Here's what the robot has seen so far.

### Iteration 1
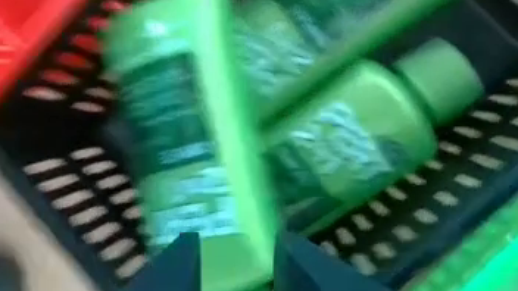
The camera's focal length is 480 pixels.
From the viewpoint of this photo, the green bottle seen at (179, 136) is 12.2 cm away.

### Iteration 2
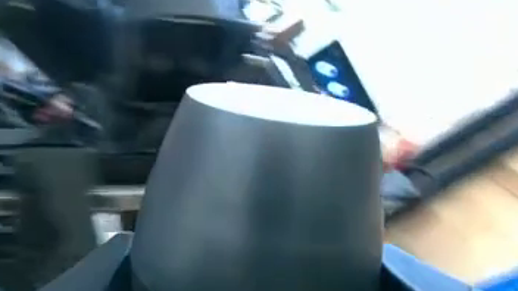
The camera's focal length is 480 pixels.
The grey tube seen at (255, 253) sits 7.4 cm from the camera.
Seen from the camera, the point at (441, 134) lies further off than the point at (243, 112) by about 55.8 cm.
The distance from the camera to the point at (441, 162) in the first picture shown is 14.6 cm.

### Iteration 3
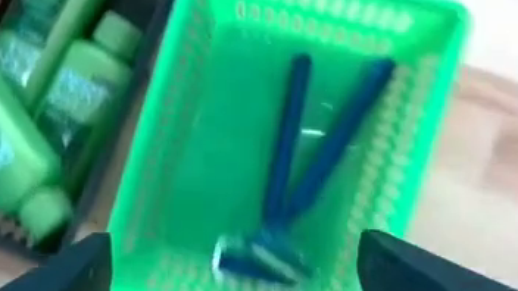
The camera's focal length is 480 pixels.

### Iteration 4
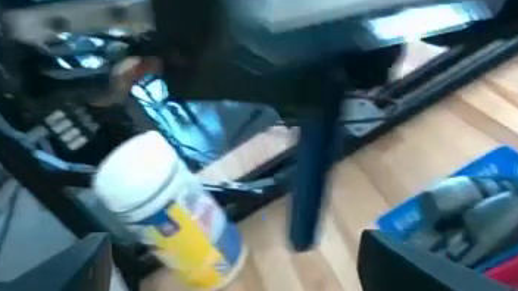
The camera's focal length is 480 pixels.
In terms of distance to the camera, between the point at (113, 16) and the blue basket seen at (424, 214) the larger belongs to the blue basket seen at (424, 214).
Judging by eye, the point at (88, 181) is 62.1 cm from the camera.
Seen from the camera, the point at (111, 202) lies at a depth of 54.6 cm.
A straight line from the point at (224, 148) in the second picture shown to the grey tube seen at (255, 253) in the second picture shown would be 1.7 cm long.
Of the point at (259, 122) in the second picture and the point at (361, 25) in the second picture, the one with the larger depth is the point at (361, 25) in the second picture.
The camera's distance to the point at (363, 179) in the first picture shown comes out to 14.5 cm.
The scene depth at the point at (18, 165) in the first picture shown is 13.1 cm.
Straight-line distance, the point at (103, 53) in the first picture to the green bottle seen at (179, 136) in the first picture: 4.5 cm.
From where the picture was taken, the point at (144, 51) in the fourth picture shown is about 16.7 cm away.
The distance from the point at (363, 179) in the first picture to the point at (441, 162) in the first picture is 2.3 cm.
